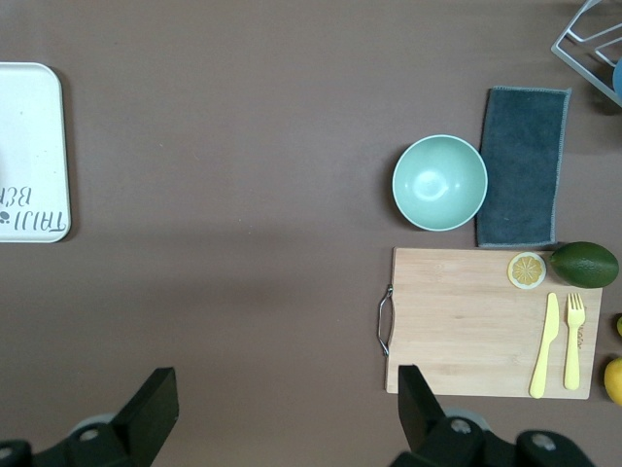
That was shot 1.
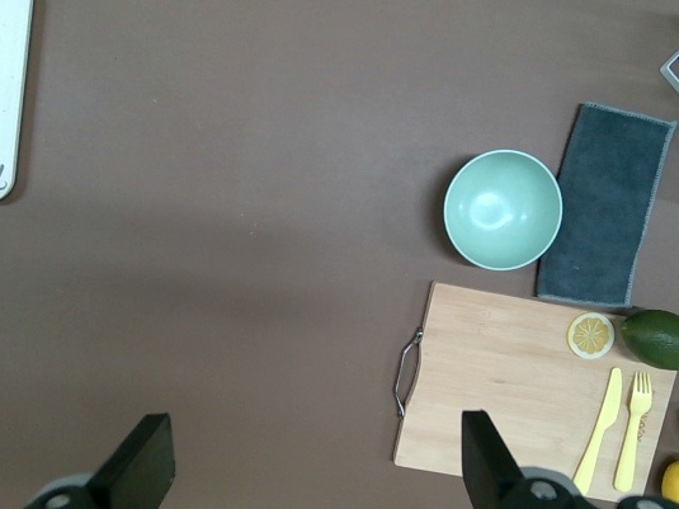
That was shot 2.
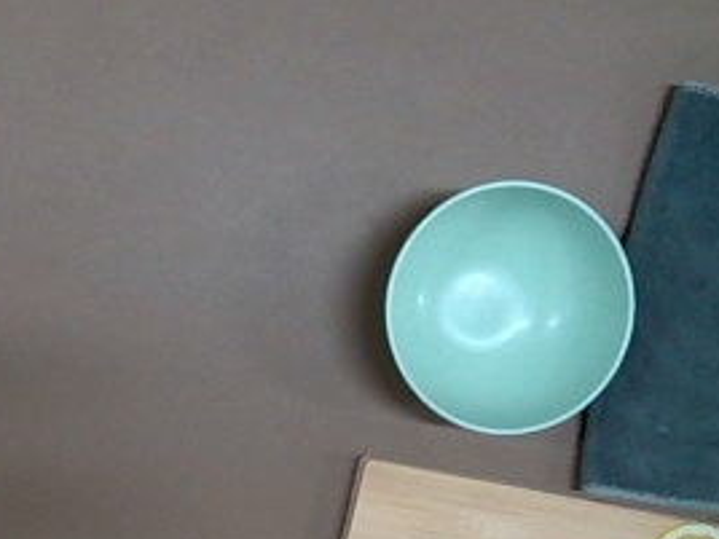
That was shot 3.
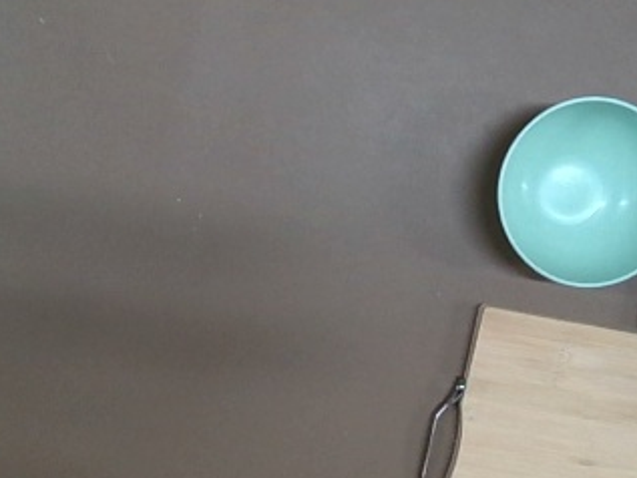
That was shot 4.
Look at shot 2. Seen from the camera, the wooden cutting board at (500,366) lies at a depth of 0.60 m.
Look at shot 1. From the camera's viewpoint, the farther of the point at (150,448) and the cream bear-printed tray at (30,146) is the cream bear-printed tray at (30,146).
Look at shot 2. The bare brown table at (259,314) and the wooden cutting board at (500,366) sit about 0.30 m from each other.
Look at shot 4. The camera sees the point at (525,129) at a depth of 0.53 m.
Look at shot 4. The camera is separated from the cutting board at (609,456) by 0.59 m.
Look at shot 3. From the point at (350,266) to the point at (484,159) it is 0.10 m.
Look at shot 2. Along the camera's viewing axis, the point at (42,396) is 0.60 m out.
